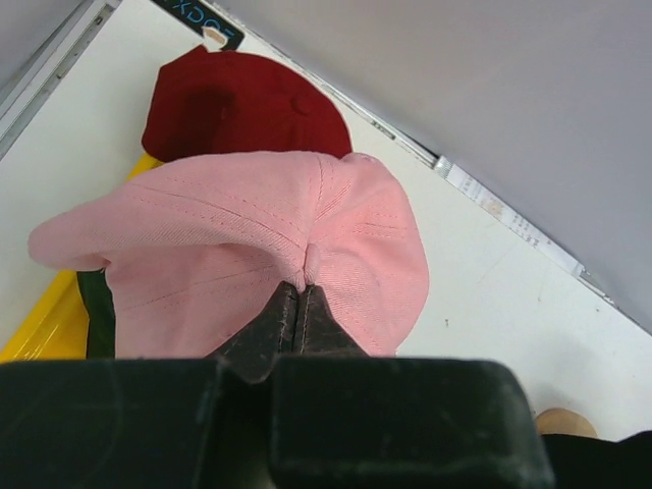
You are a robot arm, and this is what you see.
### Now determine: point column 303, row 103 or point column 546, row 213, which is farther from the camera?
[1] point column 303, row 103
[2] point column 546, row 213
2

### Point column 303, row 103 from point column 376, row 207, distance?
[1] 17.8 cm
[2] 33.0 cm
1

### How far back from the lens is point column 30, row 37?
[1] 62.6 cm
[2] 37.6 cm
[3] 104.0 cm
2

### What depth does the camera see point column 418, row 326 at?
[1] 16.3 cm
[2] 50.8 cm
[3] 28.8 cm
2

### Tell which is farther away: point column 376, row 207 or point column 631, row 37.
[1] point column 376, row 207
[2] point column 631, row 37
2

